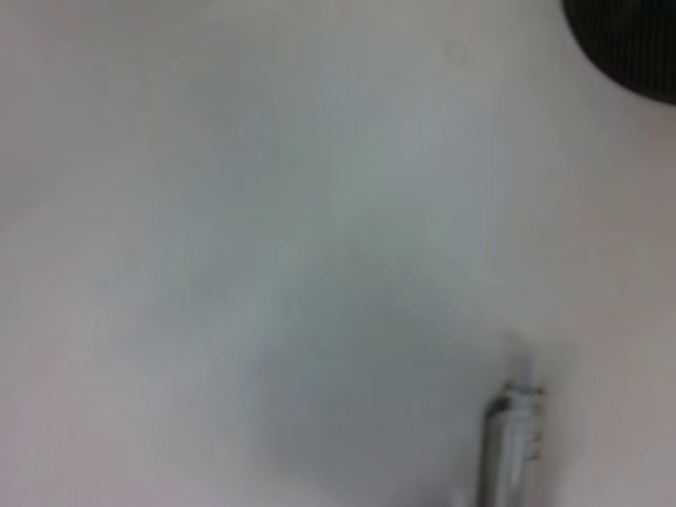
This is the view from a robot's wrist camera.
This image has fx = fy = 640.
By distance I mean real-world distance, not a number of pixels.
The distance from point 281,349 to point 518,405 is 7.1 cm.
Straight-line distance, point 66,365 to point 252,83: 9.9 cm.
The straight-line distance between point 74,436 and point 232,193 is 8.3 cm.
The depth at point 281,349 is 18.7 cm.
